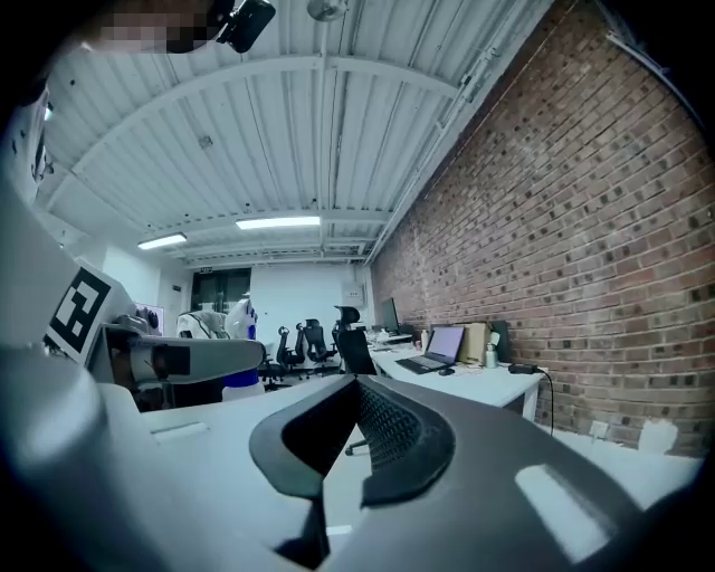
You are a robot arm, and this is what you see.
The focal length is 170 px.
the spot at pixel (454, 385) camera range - 65 centimeters
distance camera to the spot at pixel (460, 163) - 109 centimeters
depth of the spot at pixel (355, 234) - 323 centimeters
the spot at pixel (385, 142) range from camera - 146 centimeters
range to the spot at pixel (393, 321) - 181 centimeters
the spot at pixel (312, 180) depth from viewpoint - 189 centimeters
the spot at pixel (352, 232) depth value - 320 centimeters
